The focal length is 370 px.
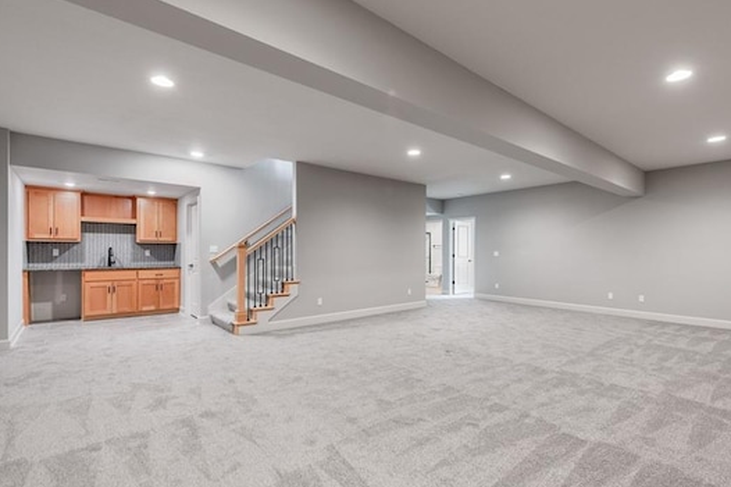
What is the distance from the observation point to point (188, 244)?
289 inches

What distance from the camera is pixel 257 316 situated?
569 centimetres

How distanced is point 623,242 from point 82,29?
317 inches

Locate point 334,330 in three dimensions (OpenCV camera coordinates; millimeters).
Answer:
(-455, 1332, 5749)

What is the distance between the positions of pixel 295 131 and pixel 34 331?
16.6 feet

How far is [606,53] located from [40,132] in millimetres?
6241

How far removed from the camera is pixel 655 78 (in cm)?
302

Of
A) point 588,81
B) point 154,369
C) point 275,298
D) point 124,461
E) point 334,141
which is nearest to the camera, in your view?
point 124,461

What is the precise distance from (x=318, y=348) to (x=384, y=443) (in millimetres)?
2431

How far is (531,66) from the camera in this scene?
9.48 ft

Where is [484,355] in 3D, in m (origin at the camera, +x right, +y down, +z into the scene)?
(1.40, 1.31, 4.26)

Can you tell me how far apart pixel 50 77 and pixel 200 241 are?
3350 mm

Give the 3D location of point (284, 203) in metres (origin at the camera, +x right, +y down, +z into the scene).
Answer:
(-1.56, -0.77, 7.47)

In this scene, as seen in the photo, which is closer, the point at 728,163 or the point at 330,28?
the point at 330,28

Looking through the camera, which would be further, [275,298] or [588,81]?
[275,298]

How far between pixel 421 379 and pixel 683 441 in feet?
6.43

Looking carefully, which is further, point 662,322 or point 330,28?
point 662,322

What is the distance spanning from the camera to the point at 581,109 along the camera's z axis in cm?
370

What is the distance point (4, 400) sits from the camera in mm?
3228

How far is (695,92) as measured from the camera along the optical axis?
3235 millimetres

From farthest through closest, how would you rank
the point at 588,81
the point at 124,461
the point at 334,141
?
the point at 334,141, the point at 588,81, the point at 124,461

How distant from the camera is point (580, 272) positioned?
7426 mm

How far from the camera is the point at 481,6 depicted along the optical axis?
221cm
